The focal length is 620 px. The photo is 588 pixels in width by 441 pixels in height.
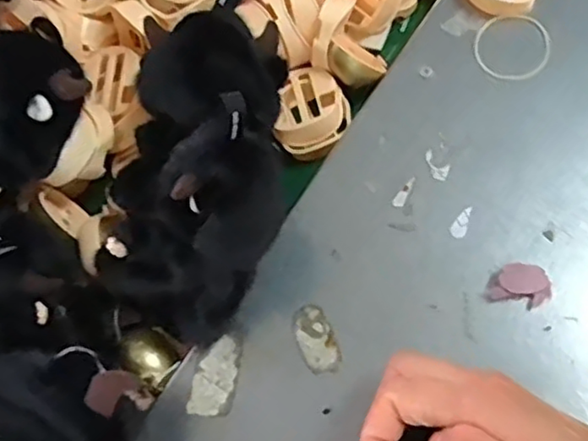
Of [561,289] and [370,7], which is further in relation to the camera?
[370,7]

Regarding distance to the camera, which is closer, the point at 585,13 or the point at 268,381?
the point at 268,381

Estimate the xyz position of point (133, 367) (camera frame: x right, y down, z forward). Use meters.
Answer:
(-0.092, 0.088, 0.395)

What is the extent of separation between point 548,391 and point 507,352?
0.032 m

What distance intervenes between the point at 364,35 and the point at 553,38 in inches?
5.59

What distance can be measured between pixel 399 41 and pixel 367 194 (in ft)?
0.504

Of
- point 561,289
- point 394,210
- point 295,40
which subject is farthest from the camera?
point 295,40

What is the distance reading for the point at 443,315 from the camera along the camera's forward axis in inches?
14.53

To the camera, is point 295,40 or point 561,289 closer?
point 561,289

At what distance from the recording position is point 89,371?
0.331 metres

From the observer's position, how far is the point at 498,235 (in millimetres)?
383

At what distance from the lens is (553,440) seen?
9.96 inches

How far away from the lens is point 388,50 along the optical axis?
0.490m

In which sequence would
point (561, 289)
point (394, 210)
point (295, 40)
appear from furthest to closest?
point (295, 40) > point (394, 210) > point (561, 289)

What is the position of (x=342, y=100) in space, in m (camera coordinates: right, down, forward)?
(0.036, -0.086, 0.446)

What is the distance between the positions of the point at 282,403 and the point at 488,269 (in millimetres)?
147

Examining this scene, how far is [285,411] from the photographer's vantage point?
36.8 cm

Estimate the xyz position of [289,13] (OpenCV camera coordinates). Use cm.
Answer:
(-0.1, -14.3, 43.6)

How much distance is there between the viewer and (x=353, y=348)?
0.373 metres

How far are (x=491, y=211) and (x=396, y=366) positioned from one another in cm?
13.2

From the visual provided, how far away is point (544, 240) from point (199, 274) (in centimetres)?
21.0

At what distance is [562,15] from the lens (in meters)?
0.430

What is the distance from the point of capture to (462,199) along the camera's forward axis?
0.394m
